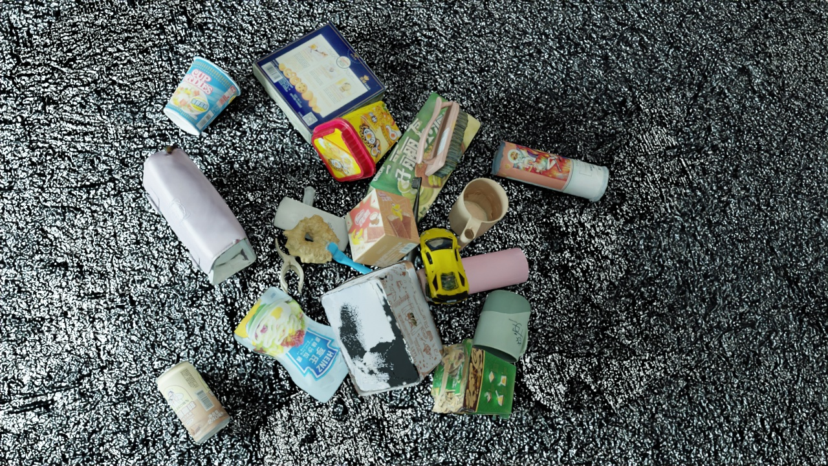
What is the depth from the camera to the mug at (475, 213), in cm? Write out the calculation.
Opposite edges: (451, 228), (501, 186)
Physical span across the line of sight ≈ 11.9 cm
Apparent span = √((501 - 451)² + (228 - 186)²) = 65 px
Focal length ≈ 590 px
Distance from the camera = focal length × physical span / apparent span = 590 × 11.9 / 65 = 108.0 cm
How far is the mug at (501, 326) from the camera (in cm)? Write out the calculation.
Opposite edges: (514, 293), (495, 355)
Physical span across the line of sight ≈ 11.5 cm
Apparent span = √((514 - 495)² + (355 - 293)²) = 65 px
Distance from the camera = focal length × physical span / apparent span = 590 × 11.5 / 65 = 104.4 cm
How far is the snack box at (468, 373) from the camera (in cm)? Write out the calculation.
Opposite edges: (433, 377), (515, 377)
Physical span across the line of sight ≈ 13.6 cm
Apparent span = 515 - 433 = 82 px
Distance from the camera = focal length × physical span / apparent span = 590 × 13.6 / 82 = 97.9 cm
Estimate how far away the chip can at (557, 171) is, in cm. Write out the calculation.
Opposite edges: (494, 157), (607, 186)
Physical span across the line of sight ≈ 22.7 cm
Apparent span = √((607 - 494)² + (186 - 157)²) = 117 px
Distance from the camera = focal length × physical span / apparent span = 590 × 22.7 / 117 = 114.5 cm
